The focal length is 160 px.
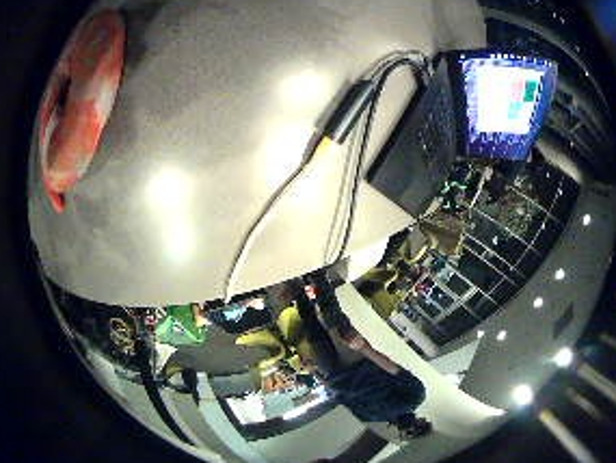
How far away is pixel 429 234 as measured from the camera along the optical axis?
43.65 inches

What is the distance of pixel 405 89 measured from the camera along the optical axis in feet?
0.42

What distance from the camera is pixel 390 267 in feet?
7.55

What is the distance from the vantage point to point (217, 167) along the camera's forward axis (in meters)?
0.10

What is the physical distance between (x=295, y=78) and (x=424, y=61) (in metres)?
0.19

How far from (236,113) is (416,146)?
236mm

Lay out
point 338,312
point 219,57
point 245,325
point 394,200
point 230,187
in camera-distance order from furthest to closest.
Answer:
point 245,325 > point 338,312 > point 394,200 > point 230,187 > point 219,57

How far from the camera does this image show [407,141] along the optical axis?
168 mm

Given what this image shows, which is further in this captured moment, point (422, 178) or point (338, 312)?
point (338, 312)

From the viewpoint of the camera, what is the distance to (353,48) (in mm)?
78

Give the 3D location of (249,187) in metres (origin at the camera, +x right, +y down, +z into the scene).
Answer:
(-0.049, -0.035, 0.129)

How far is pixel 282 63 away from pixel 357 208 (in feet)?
0.66

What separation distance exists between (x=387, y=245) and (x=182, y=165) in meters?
2.55

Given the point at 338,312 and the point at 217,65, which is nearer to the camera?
the point at 217,65

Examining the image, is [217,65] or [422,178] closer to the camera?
[217,65]

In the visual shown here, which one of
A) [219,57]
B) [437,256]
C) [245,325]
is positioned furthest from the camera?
[437,256]

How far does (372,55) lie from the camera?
86 millimetres

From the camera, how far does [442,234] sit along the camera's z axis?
100.3cm

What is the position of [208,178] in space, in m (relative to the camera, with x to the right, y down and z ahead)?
(-0.076, -0.036, 0.107)

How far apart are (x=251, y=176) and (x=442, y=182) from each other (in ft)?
1.65

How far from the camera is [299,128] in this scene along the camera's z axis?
11.4cm

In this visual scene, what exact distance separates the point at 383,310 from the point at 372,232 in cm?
223.0

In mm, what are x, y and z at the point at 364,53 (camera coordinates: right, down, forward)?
(50, -158, 83)
